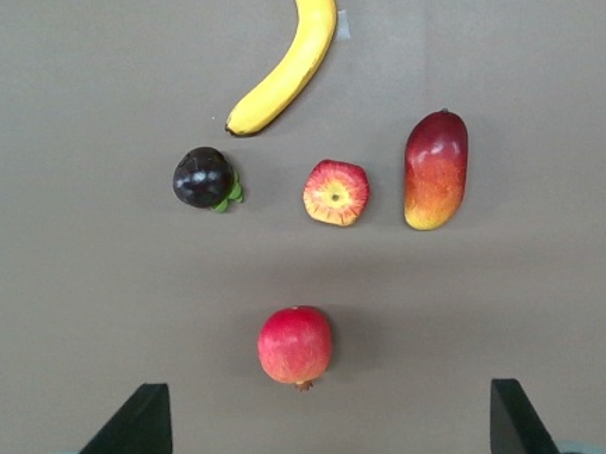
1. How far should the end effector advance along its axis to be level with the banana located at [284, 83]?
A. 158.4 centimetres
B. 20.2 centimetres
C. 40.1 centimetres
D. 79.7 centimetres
C
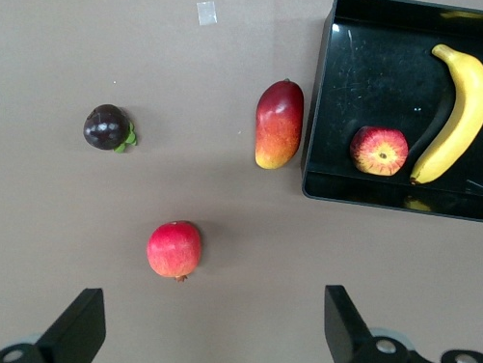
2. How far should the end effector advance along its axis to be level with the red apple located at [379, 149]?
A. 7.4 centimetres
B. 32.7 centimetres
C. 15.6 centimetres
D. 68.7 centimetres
B
